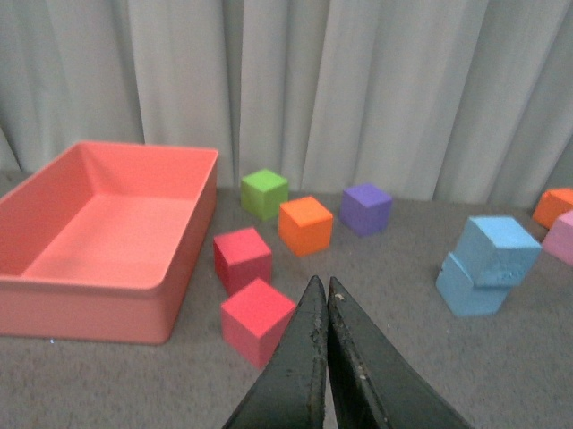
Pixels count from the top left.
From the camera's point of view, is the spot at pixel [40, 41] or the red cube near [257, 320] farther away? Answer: The spot at pixel [40, 41].
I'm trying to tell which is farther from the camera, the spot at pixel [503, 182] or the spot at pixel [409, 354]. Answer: The spot at pixel [503, 182].
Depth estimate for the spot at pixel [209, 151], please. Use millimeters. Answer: Approx. 604 millimeters.
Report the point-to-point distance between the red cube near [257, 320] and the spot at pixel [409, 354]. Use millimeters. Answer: Approx. 187 millimeters.
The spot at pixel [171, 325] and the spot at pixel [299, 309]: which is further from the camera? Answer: The spot at pixel [171, 325].
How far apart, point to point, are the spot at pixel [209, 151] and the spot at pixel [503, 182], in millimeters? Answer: Approx. 576 millimeters.
